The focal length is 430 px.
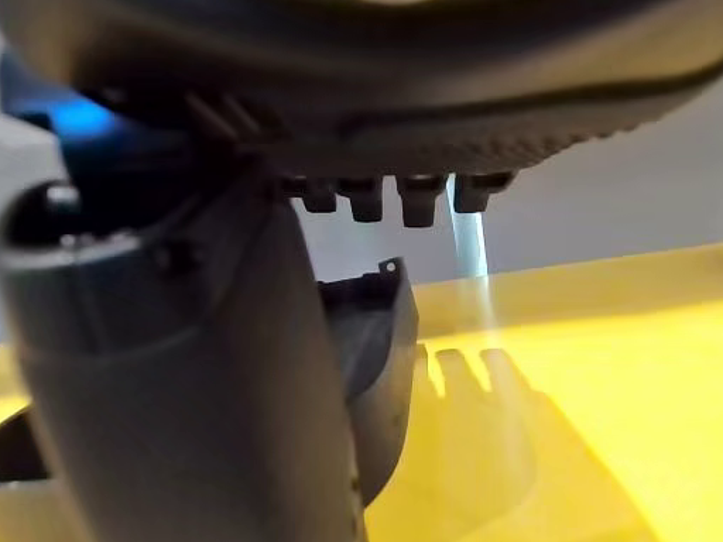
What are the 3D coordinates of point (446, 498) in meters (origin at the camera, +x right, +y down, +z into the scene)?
(0.026, 0.070, 0.134)

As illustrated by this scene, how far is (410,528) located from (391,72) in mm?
124

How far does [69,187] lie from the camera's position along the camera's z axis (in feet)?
0.183

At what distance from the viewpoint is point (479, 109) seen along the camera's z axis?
5.7 cm

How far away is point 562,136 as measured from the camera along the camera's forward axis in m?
0.067

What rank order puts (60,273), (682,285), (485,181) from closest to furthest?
(60,273), (485,181), (682,285)

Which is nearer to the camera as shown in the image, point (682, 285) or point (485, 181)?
point (485, 181)

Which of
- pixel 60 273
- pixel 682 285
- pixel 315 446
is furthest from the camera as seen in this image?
pixel 682 285

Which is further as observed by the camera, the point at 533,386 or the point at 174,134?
the point at 533,386

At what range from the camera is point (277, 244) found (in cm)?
6.7

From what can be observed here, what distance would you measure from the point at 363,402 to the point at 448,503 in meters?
0.039

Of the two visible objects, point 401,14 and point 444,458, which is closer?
point 401,14

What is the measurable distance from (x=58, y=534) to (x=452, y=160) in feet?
0.442

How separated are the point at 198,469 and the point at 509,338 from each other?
7.92 inches

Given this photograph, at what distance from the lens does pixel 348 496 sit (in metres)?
0.086

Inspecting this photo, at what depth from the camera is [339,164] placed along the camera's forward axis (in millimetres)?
73

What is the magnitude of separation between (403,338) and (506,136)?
0.124m

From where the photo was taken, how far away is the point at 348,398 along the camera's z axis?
0.436 feet

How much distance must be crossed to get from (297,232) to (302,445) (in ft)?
0.117

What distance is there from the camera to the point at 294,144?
0.065m

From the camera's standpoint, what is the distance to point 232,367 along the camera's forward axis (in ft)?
0.179

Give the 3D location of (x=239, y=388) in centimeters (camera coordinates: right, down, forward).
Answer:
(-1.6, 1.5, 5.6)

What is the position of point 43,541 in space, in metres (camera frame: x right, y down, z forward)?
(-0.086, 0.073, 0.113)
